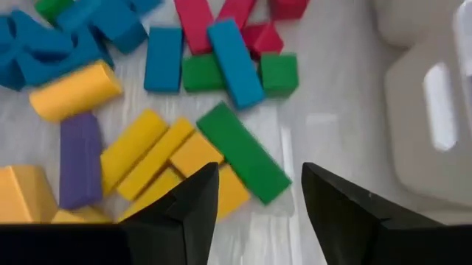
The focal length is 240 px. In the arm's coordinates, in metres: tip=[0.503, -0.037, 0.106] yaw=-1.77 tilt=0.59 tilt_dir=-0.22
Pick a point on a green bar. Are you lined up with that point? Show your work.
Green bar: pixel (243, 159)
Going straight down, the gripper lands at: (248, 179)
Error right in the image ≈ -0.003 m
Error up in the image ≈ 0.017 m
Image right, in the arm's axes = (cos(yaw), sin(yaw)) = (cos(-1.77), sin(-1.77)) = (-0.198, -0.980)
Image up, in the arm's axes = (-sin(yaw), cos(yaw)) = (0.980, -0.198)
Move = error right × image right + error up × image up = -0.003 × (-0.198, -0.980) + 0.017 × (0.980, -0.198) = (0.017, 0.000) m
New position = tip + move = (0.503, -0.037) + (0.017, 0.000) = (0.520, -0.037) m
Distance to move = √(0.017² + 0.000²) = 0.017 m
Lined up (within 0.02 m)? 0.017 < 0.02, so yes
